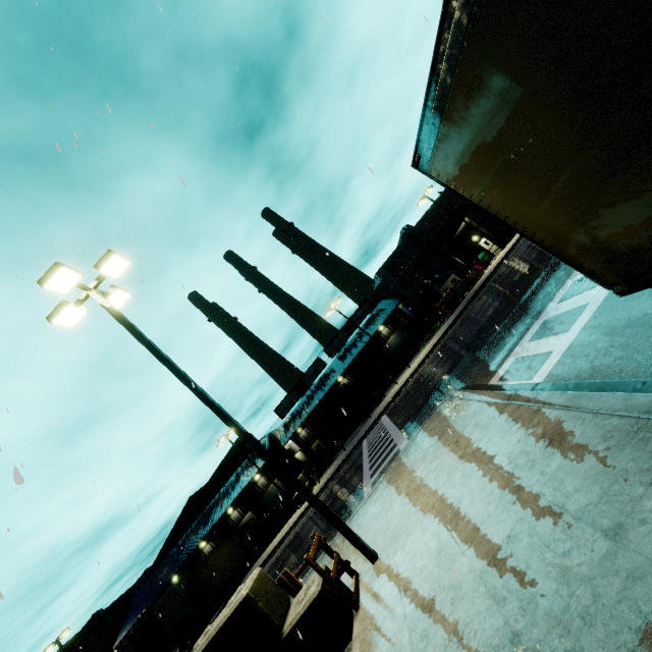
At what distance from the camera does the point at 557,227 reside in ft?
11.3

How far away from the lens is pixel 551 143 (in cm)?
272

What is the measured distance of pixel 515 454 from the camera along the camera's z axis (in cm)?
509

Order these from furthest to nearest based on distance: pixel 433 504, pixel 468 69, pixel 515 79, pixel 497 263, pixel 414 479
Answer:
pixel 497 263 → pixel 414 479 → pixel 433 504 → pixel 468 69 → pixel 515 79

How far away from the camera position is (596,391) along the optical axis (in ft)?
15.8

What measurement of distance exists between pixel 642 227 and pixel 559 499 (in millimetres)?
2947

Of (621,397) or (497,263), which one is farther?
(497,263)

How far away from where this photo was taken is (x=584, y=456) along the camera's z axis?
12.5 feet

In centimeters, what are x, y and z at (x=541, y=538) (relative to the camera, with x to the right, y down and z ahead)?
(234, 230, 353)

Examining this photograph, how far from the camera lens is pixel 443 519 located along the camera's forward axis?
18.6 ft

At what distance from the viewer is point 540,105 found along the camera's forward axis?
99.7 inches

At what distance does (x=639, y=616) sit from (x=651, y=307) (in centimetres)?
478

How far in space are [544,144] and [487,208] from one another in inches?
45.8

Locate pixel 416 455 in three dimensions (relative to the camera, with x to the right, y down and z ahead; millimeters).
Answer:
(2679, 3860, 9688)

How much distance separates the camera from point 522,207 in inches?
139

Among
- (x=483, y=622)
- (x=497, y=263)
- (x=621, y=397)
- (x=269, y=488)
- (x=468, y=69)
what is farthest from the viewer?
(x=269, y=488)

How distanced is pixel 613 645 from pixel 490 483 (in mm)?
2902

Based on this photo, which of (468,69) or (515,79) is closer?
(515,79)

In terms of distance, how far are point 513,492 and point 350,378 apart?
42786 mm

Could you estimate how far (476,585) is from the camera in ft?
12.8

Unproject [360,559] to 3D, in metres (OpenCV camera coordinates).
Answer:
(0.81, 5.58, 7.77)

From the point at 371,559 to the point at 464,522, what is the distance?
9.56ft

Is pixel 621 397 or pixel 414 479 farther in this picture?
pixel 414 479
